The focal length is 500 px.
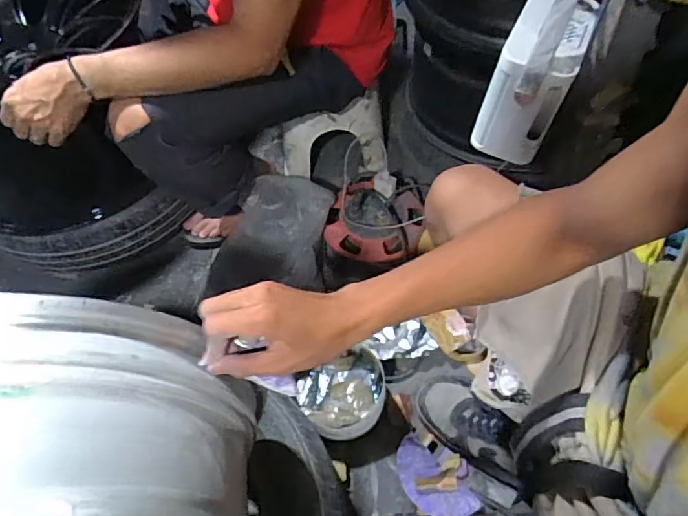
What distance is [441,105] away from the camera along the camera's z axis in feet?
3.454

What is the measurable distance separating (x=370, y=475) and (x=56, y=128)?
2.188 ft

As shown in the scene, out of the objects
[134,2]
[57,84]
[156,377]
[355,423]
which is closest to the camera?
[156,377]

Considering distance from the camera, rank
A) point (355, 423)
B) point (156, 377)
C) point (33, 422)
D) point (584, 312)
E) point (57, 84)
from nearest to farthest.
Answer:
point (33, 422) < point (156, 377) < point (584, 312) < point (57, 84) < point (355, 423)

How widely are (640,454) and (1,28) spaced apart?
3.961ft

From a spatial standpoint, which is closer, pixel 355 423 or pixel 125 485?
pixel 125 485

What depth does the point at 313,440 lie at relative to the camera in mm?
679

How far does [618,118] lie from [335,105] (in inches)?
18.64

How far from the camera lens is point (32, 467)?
0.342m

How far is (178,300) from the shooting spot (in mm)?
982

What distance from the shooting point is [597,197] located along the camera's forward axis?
39.3 cm

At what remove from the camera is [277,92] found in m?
0.824

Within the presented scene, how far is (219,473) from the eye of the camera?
446 mm

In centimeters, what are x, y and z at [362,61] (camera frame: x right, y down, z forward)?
(3.2, -34.0, 85.9)

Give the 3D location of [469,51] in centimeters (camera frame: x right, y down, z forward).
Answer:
(23.0, -37.8, 91.0)

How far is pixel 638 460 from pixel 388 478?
0.441 m

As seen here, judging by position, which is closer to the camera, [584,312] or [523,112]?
[584,312]

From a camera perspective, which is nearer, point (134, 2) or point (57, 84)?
point (57, 84)

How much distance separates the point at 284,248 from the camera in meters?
0.947

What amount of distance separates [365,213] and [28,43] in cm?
70.2

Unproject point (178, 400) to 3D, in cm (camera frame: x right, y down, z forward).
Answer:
(-14.4, 12.4, 43.2)

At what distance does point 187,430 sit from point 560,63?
1.959 ft

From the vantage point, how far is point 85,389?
1.262 feet
